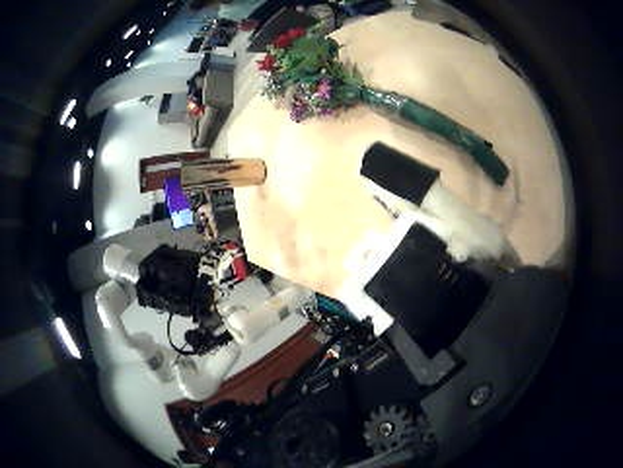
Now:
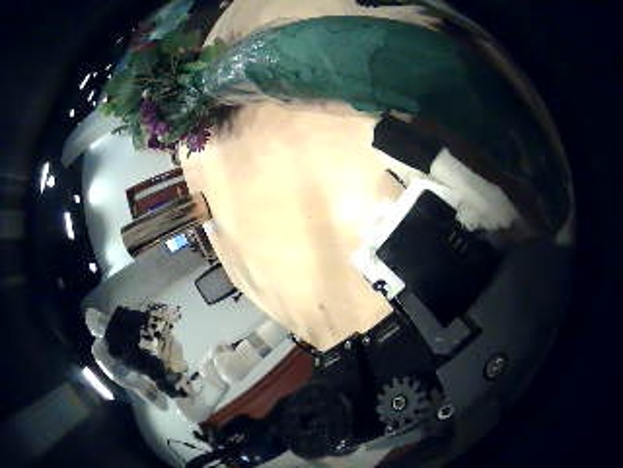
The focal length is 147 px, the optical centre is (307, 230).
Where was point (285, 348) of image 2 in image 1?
[271, 343]
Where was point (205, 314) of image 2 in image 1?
hidden
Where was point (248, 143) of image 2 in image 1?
[353, 127]
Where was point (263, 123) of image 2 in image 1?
[369, 121]
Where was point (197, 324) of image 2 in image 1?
hidden
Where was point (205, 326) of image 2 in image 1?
hidden
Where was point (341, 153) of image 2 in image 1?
[408, 142]
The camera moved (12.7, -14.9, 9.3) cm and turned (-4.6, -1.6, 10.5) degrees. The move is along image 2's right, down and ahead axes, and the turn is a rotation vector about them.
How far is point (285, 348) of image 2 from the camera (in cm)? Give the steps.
Match in image 1: (271, 343)
Lens distortion: too large to triangulate
Depth by eye: about 146.6 cm
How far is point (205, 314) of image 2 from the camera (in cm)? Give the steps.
Match in image 1: hidden, so can't triangulate
Depth by eye: about 164.9 cm
